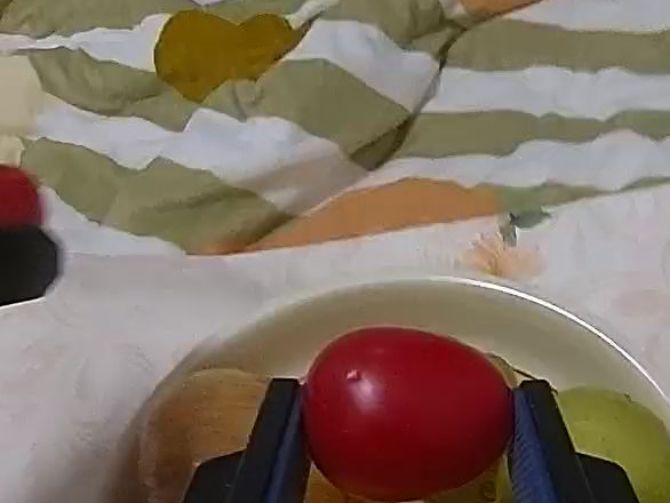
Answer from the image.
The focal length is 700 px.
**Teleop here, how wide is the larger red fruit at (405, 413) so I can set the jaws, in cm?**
3.3 cm

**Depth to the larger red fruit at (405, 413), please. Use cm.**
10.5 cm

